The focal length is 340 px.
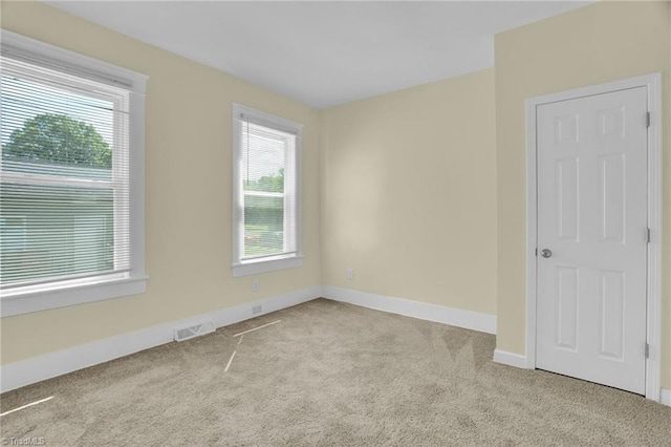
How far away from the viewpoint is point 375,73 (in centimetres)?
366

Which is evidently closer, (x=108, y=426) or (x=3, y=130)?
(x=108, y=426)

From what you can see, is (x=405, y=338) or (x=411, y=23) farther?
(x=405, y=338)

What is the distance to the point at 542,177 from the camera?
8.63 feet

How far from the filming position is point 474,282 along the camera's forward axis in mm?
3598

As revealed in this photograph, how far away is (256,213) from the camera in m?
4.09

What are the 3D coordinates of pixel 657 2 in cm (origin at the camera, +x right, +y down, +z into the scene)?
(210, -144, 222)

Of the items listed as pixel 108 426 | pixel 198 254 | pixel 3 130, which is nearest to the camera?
pixel 108 426

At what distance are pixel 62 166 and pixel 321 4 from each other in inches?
89.1

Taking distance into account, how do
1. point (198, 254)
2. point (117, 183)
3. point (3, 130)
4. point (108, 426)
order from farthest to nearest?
1. point (198, 254)
2. point (117, 183)
3. point (3, 130)
4. point (108, 426)

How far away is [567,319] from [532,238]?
2.09 ft

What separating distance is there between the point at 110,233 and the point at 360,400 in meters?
2.37

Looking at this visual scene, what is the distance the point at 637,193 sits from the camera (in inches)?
89.2

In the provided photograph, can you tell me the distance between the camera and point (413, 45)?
304 cm

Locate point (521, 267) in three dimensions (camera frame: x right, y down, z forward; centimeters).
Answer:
(149, 35, 273)

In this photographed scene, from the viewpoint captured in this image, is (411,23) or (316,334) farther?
(316,334)

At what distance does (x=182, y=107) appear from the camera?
3.30 m

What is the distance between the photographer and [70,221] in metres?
2.61

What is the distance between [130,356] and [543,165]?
3674mm

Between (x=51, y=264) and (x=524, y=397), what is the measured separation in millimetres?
3459

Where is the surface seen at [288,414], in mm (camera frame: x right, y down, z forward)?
(-281, 1154, 2057)

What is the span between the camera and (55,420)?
6.51 feet

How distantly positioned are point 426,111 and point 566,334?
8.53 ft
